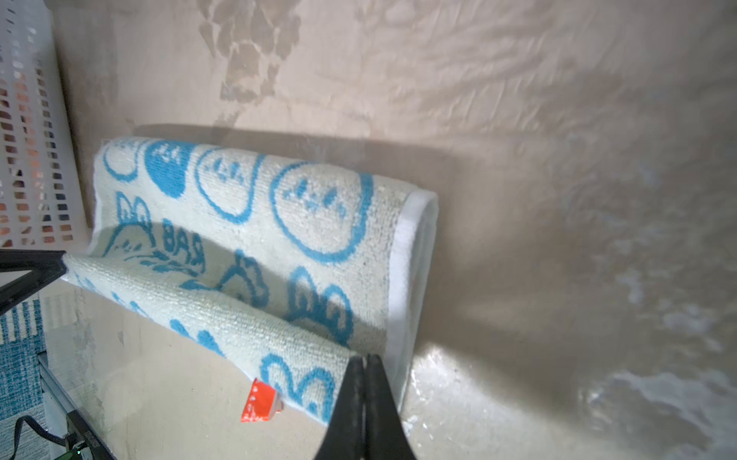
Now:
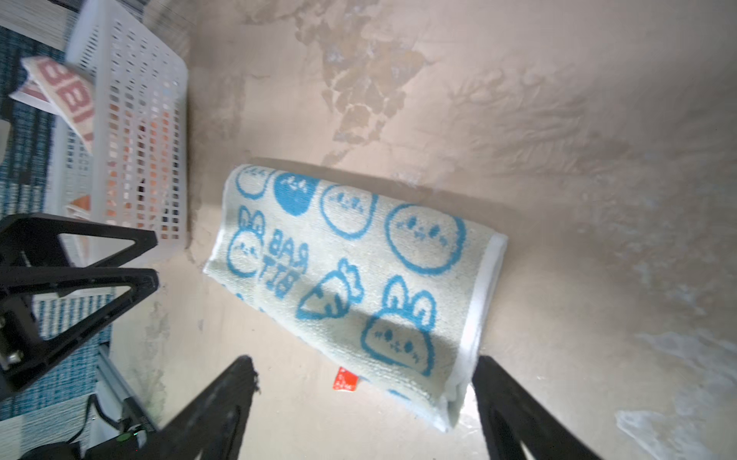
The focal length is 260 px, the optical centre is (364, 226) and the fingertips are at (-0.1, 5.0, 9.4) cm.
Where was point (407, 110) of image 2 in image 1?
[304, 46]
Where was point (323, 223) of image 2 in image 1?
[205, 205]
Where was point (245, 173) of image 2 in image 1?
[114, 147]
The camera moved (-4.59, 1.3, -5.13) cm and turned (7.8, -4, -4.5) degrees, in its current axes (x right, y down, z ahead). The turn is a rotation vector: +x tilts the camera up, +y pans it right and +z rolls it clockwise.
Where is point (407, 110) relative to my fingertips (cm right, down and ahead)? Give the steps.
In image 1: (304, 46)
Lens distortion: small
Corrected for the turn = (304, 46) rotated by (-7.8, 4, 4.5) degrees = (338, 93)
Shift in x = 338 - 407 = -69 px
Pixels from centre = 338 - 364 = -26 px
Depth = (focal length · move right - pixels from centre · move ahead) / shift = (260 · (-4.59) - (-26) · (-5.13)) / (-69) = (-1193.4 - 133.38) / (-69) = -1326.78 / (-69) = 19.2 cm
Right of the camera ≈ 3.1 cm
Down from the camera ≈ -8.0 cm
From the fingertips = (right, down, depth) - fingertips = (3.1, -8.0, 19.2) - (-0.1, 5.0, 9.4) = (3.2, -13.0, 9.8) cm
Is that point where the fingertips would close? no
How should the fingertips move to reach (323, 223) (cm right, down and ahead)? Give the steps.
In image 1: (205, 205)
Lens distortion: small
Corrected for the turn = (205, 205) rotated by (-7.8, 4, 4.5) degrees = (230, 229)
Shift in x = 230 - 323 = -93 px
Pixels from centre = 230 - 364 = -134 px
Depth = (focal length · move right - pixels from centre · move ahead) / shift = (260 · (-4.59) - (-134) · (-5.13)) / (-93) = (-1193.4 - 687.42) / (-93) = -1880.82 / (-93) = 20.2 cm
Right of the camera = (x - centre x) · depth / focal length = (323 - 364) · 20.2 / 260 = -3.2 cm
Down from the camera = (y - centre y) · depth / focal length = (223 - 226) · 20.2 / 260 = -0.2 cm
From the fingertips = (right, down, depth) - fingertips = (-3.2, -0.2, 20.2) - (-0.1, 5.0, 9.4) = (-3.1, -5.2, 10.8) cm
Is that point where the fingertips would close? no
